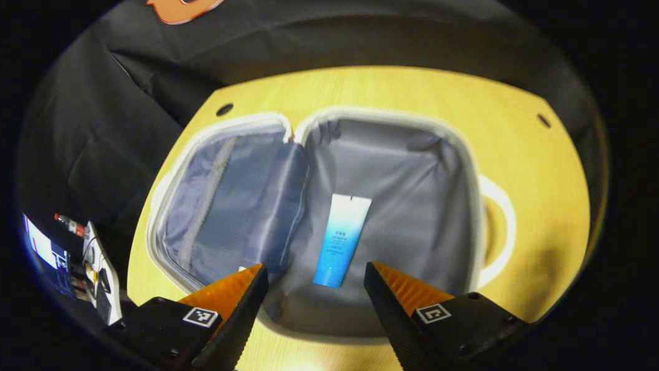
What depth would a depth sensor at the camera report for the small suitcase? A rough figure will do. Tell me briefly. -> Somewhere near 8 in.
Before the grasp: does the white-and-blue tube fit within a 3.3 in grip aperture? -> Yes
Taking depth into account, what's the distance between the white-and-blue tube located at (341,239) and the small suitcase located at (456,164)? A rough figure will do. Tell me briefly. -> Looks like 7 in.
